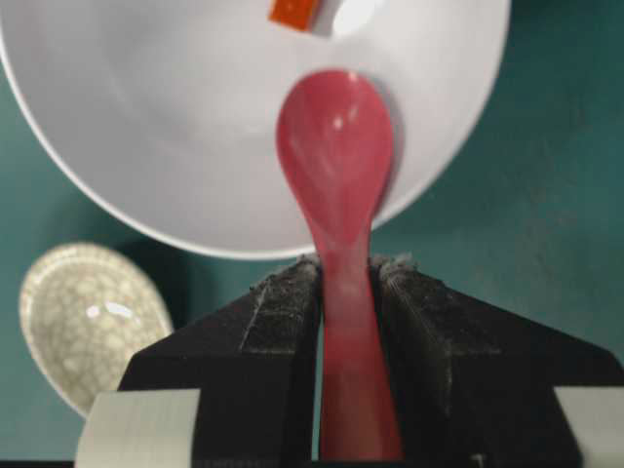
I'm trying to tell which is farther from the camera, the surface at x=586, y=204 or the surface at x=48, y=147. surface at x=586, y=204
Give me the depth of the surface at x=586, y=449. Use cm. 7.2
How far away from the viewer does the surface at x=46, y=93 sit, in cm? 20.0
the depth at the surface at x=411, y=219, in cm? 26.4
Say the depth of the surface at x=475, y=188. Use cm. 25.9
